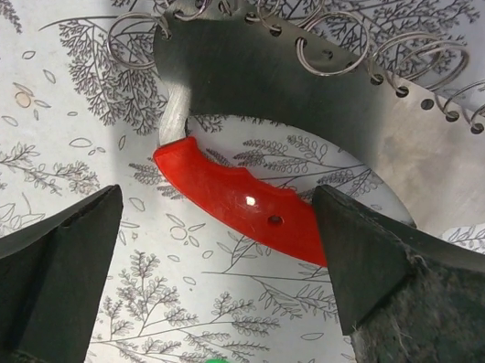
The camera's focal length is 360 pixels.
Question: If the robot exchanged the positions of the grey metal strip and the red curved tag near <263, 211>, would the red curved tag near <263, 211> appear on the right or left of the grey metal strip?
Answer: right

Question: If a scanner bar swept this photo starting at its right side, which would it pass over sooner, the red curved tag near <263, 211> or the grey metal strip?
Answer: the grey metal strip

